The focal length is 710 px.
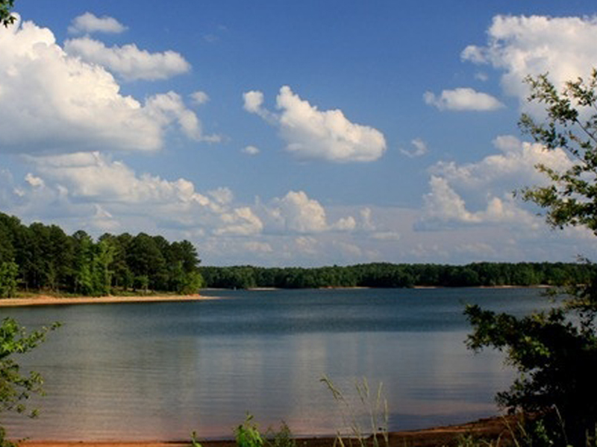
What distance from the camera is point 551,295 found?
49.4 ft

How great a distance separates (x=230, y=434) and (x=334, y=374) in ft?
55.0

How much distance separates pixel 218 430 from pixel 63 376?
17406 millimetres

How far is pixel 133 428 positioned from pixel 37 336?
47.9ft

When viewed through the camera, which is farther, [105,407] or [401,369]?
[401,369]

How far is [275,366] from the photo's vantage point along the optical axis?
44.7 meters

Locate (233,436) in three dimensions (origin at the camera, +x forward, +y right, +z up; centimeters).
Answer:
(2404, -220, -720)

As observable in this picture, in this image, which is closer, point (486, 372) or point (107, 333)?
point (486, 372)

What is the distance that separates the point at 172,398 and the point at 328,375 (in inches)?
425

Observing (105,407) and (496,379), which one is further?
(496,379)

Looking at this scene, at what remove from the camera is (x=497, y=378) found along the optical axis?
3892cm

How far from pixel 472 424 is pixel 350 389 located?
11.5m

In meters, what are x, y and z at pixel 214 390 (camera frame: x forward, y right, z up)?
(35.31, -4.16, -8.25)

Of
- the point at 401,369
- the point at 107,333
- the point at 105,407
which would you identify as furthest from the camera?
the point at 107,333

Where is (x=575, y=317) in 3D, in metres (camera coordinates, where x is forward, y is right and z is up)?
(71.88, 27.67, -9.42)

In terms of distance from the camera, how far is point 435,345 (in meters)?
58.8

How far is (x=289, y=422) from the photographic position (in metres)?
27.0

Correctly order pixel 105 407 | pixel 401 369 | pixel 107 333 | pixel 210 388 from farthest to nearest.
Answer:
pixel 107 333
pixel 401 369
pixel 210 388
pixel 105 407

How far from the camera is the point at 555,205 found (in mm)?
15602

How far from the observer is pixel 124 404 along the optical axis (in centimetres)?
3087

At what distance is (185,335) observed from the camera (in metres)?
72.3

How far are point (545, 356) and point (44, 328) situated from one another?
31.6ft

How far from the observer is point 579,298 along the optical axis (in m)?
15.3
